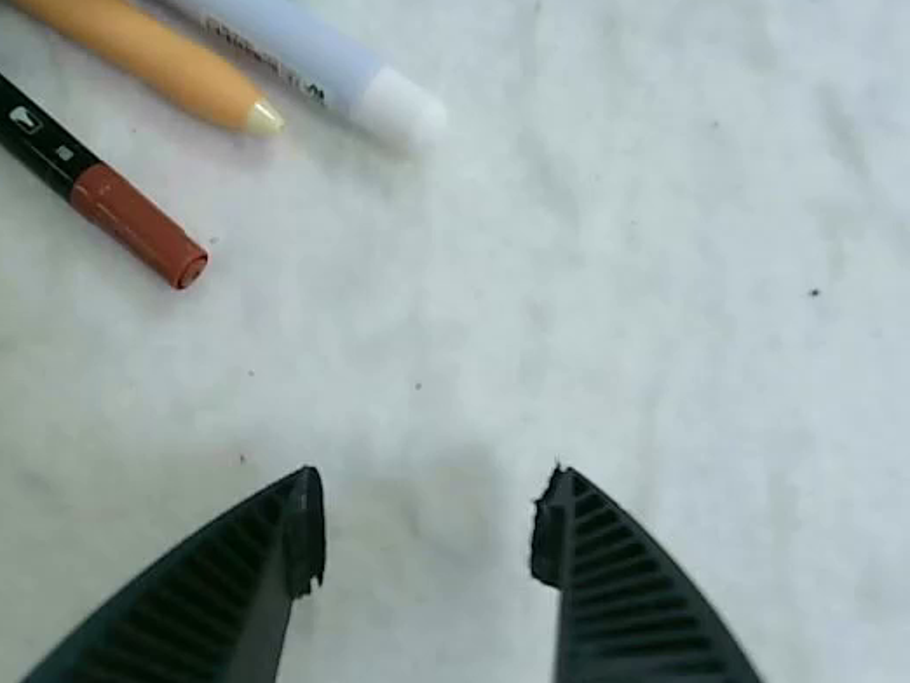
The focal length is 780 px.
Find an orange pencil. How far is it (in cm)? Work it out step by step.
Location: (143, 51)
Edges: (126, 72), (158, 21)
Apparent size = √((158 − 126)² + (72 − 21)²) = 60 px
True size ≈ 1.2 cm
Depth = focal length × true size ÷ apparent size = 780 × 1.2 ÷ 60 = 15.6 cm
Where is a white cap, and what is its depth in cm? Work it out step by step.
Location: (398, 110)
Edges: (366, 90), (435, 138)
Apparent size = √((435 − 366)² + (138 − 90)²) = 84 px
True size ≈ 1.7 cm
Depth = focal length × true size ÷ apparent size = 780 × 1.7 ÷ 84 = 15.8 cm
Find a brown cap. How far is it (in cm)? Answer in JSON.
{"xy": [142, 225], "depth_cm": 15.4}
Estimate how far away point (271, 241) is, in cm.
16.4
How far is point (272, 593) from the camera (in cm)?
11.4
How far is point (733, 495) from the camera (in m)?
0.159
